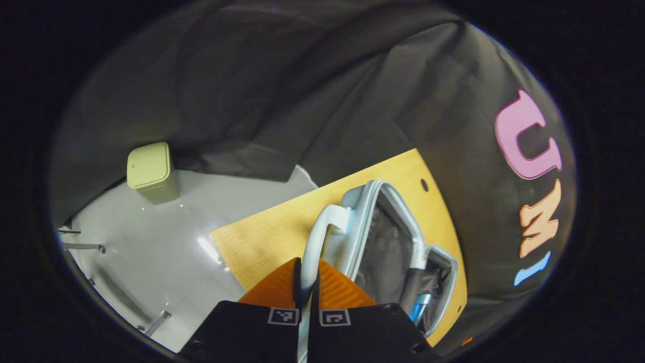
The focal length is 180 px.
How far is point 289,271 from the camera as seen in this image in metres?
0.107

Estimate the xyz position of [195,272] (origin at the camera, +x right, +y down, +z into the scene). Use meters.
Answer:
(-0.578, 0.472, 0.548)

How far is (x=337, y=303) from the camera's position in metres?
0.076

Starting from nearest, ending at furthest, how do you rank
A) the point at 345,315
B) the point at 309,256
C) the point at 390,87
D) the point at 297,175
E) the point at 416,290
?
the point at 345,315
the point at 309,256
the point at 416,290
the point at 390,87
the point at 297,175

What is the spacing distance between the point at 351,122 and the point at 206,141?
64.8 cm

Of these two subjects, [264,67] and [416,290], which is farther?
[264,67]

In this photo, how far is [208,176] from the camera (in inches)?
30.00

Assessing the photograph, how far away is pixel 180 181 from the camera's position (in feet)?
2.182

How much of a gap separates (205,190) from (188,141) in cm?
33.0

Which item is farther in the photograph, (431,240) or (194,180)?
(194,180)

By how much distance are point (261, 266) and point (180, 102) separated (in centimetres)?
50.1

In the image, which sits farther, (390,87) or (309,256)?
(390,87)

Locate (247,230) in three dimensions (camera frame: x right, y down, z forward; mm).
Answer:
(-96, 71, 203)

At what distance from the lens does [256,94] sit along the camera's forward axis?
1.546 feet

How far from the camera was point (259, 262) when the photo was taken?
0.193 metres

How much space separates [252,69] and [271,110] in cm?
25.8

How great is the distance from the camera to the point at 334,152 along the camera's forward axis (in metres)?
0.944

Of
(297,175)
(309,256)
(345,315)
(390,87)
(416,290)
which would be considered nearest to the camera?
(345,315)

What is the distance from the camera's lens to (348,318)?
2.26 inches

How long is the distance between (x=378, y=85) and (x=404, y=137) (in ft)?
0.905

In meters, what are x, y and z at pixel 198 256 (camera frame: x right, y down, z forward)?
(-0.564, 0.385, 0.594)

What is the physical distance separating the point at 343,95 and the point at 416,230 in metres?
0.669

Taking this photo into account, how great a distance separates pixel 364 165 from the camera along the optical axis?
0.887 meters
